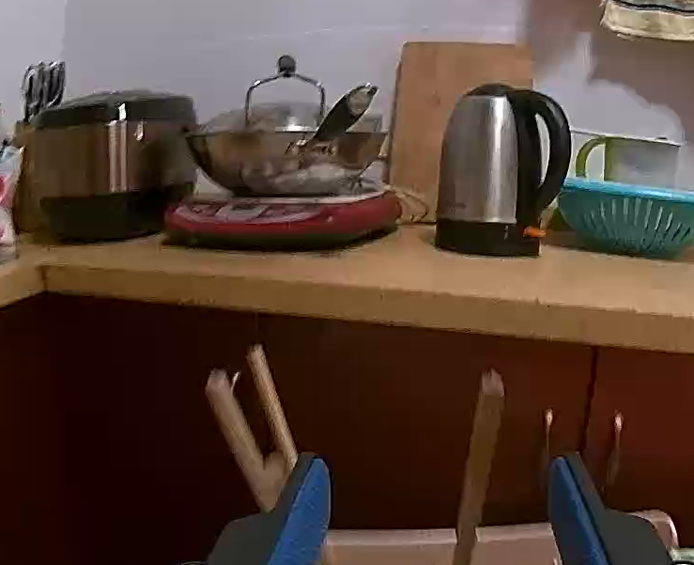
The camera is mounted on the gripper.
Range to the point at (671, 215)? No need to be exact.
Close to 0.73 m.
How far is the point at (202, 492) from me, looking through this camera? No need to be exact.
About 0.74 m from the camera.
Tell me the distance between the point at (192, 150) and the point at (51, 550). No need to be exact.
About 0.65 m apart.
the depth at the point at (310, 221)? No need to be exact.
The camera is 0.75 m from the point at (310, 221).
